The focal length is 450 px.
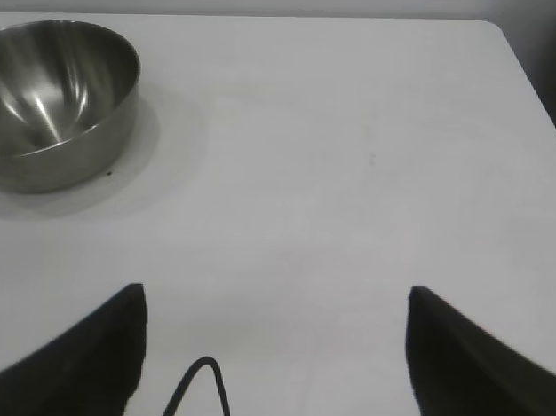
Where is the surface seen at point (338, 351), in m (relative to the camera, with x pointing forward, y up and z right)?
(0.349, -0.109, 0.046)

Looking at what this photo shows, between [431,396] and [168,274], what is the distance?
31.2 cm

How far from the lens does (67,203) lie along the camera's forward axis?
441 mm

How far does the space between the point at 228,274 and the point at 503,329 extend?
0.223 meters

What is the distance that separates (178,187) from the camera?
455 mm

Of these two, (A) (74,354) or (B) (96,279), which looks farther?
(B) (96,279)

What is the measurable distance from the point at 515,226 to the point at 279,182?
226 millimetres

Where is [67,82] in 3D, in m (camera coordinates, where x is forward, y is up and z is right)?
(0.507, 0.140, -0.233)

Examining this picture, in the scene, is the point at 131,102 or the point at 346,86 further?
the point at 346,86

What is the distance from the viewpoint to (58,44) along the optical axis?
48.8 cm

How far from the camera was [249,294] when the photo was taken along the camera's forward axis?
37.9 centimetres

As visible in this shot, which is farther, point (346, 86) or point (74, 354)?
point (346, 86)

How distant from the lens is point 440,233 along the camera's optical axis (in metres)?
0.420

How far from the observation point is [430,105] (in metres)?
0.540

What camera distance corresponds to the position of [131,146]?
1.618ft

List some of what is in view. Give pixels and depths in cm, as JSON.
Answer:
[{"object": "rice container", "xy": [59, 102], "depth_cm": 50.9}]

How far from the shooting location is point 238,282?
386mm

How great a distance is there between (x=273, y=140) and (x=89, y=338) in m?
0.423
